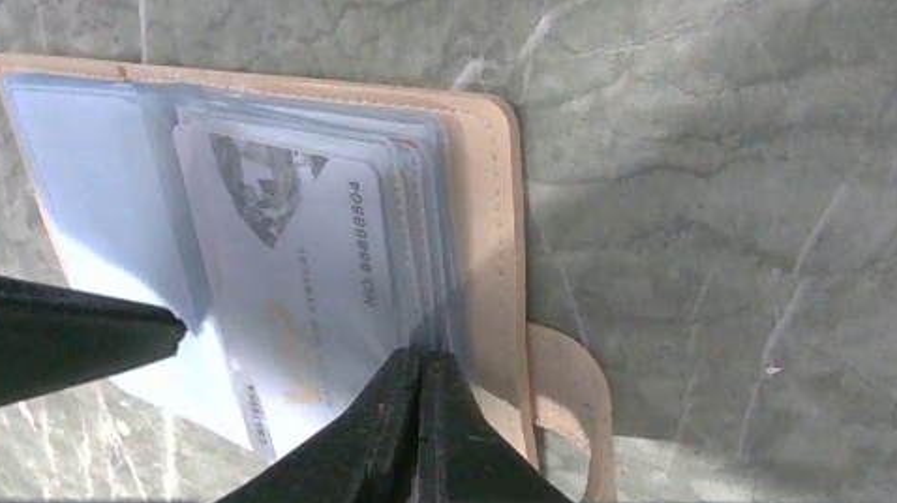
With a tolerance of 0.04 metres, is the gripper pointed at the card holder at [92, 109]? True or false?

False.

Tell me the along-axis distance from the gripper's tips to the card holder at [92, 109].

0.07 metres.

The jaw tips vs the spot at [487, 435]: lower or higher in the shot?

Higher.

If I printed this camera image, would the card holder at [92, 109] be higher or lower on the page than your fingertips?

Higher.

